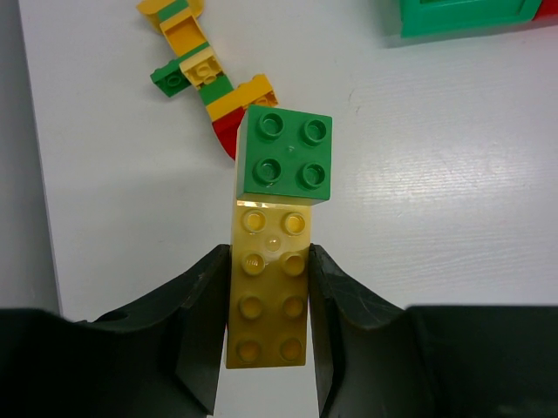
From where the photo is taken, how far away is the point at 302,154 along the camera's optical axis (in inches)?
4.82

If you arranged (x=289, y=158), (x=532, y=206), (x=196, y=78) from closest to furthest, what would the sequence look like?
(x=289, y=158)
(x=196, y=78)
(x=532, y=206)

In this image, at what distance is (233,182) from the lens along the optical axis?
14.45 inches

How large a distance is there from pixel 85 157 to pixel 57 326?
15.57 inches

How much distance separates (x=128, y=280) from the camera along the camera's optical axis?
38.0 cm

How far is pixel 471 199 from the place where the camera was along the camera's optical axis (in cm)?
35.1

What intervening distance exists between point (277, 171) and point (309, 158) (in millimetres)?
13

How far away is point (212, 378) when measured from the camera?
107 mm

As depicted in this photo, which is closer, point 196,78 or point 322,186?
point 322,186

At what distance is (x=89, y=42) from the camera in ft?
1.22

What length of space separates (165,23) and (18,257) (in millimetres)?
335

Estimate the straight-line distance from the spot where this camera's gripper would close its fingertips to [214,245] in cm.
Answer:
23.3

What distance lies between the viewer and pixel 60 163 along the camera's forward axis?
38.0 centimetres

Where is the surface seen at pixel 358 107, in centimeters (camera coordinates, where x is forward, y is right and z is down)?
(35.4, 8.1, -11.0)

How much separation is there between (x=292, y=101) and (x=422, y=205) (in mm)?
175

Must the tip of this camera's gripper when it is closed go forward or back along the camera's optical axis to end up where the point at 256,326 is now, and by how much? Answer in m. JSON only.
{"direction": "back", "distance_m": 0.019}

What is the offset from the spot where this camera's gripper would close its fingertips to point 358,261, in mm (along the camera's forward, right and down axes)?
(212, 88, 35)

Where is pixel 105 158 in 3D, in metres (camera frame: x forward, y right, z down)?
(0.376, -0.195, -0.062)

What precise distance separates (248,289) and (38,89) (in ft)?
1.30

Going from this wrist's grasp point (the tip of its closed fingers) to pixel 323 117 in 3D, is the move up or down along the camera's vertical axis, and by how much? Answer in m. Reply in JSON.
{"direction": "up", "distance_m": 0.051}

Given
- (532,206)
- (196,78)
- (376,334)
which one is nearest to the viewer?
(376,334)

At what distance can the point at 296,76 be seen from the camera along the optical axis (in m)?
0.36

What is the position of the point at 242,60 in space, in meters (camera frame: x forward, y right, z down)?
(0.360, -0.041, -0.163)

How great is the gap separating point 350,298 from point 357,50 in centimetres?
33.2

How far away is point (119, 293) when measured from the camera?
0.38 metres

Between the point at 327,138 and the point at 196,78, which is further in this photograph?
the point at 196,78
